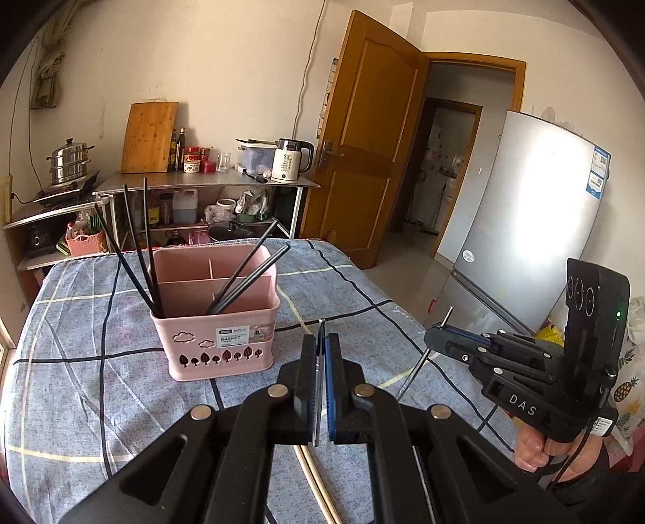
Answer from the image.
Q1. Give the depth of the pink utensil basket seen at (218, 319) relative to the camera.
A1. 23.9 cm

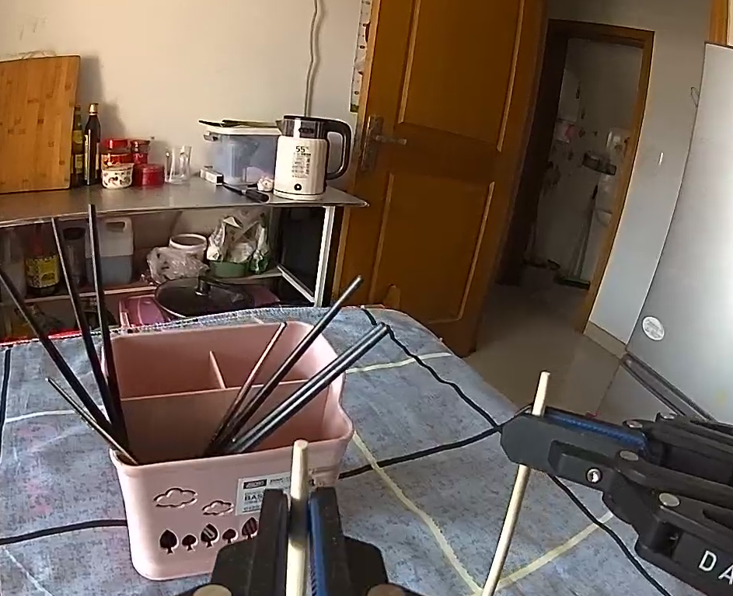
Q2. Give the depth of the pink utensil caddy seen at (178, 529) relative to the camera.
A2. 25.2 cm

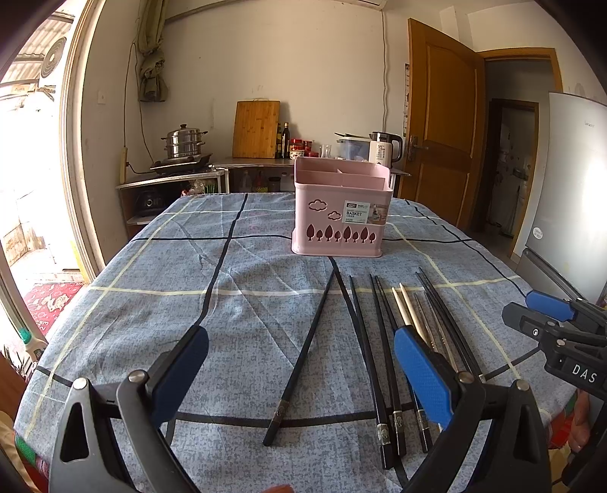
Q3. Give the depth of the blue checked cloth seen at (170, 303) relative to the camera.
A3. 23.9 cm

